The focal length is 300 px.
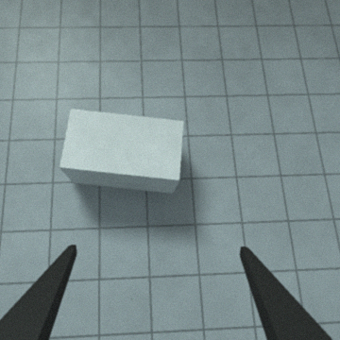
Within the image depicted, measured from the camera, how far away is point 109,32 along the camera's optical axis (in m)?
0.27

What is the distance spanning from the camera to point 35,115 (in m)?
0.24

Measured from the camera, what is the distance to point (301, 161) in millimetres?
254

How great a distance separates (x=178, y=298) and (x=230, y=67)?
0.643 ft

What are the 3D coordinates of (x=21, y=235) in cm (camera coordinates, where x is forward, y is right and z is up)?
(21.6, -11.0, -4.8)

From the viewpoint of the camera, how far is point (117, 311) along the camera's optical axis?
8.24 inches

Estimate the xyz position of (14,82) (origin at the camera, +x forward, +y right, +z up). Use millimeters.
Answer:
(248, -132, 74)

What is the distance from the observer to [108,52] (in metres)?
0.27

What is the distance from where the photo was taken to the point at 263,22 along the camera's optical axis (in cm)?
29.0

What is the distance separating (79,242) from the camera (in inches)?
8.62

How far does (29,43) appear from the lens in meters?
0.26

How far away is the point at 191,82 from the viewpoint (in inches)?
10.43

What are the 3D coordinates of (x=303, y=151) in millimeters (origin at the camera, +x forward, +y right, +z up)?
(257, 109, 15)

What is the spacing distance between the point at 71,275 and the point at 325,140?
22.8 centimetres
